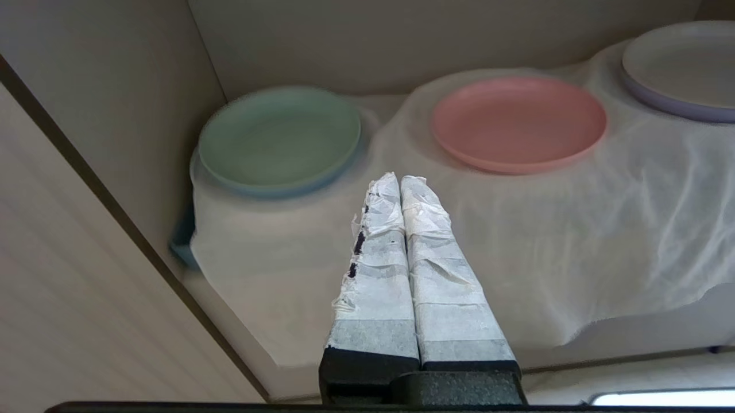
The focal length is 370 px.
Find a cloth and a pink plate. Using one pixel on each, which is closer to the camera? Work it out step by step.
Cloth: pixel (595, 240), depth ≈ 40.7 cm
Pink plate: pixel (519, 125), depth ≈ 45.1 cm
Comparison: 40.7 < 45.1
Answer: cloth
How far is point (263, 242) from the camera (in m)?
0.404
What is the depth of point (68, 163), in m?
0.300
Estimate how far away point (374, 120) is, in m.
0.516
